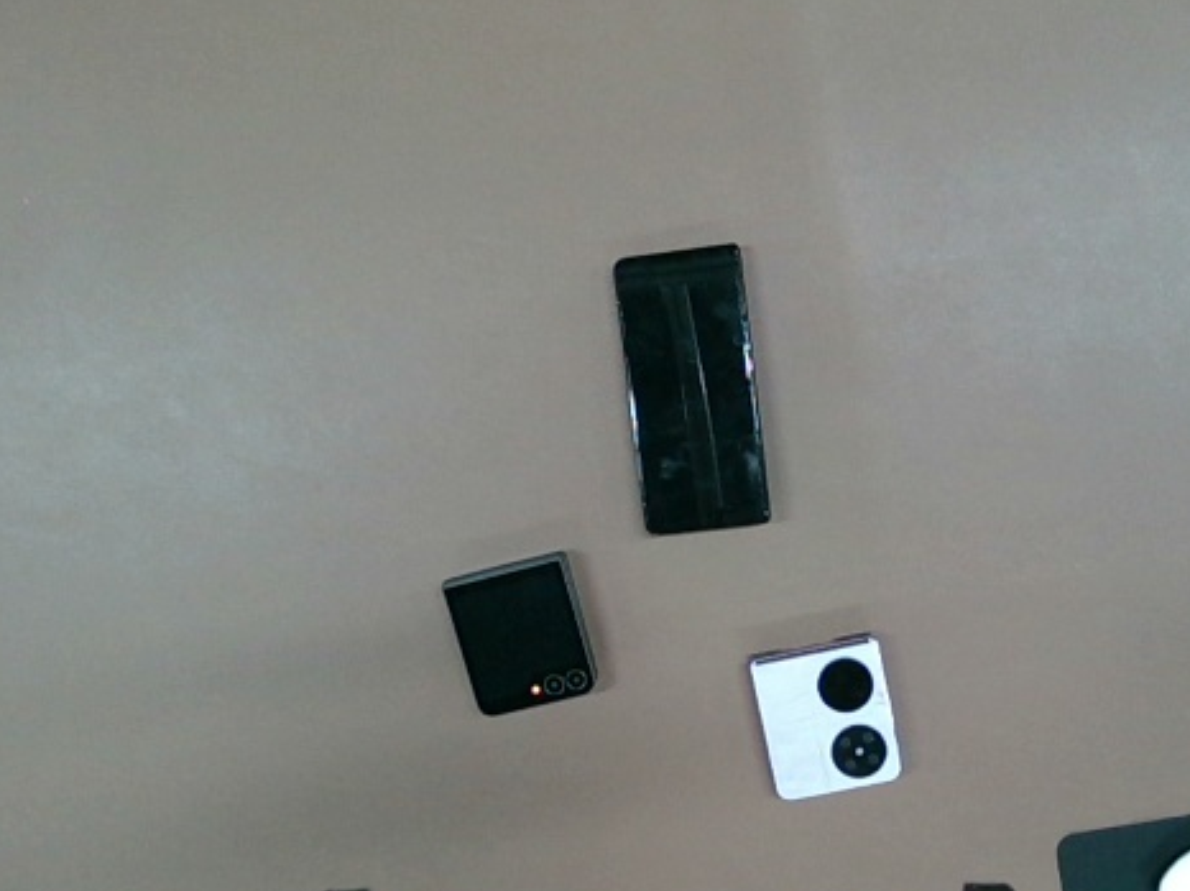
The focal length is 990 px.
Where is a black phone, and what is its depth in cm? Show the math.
Position in the image: (685, 315)
Opposite edges: (676, 253), (709, 529)
Size in pixels = √((709 - 676)² + (529 - 253)²) = 278 px
Physical size ≈ 15.6 cm
Distance from the camera = focal length × physical size / size in pixels = 990 × 15.6 / 278 = 55.6 cm
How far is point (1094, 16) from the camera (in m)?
0.54
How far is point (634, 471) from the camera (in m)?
0.57
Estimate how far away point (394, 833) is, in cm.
59.9
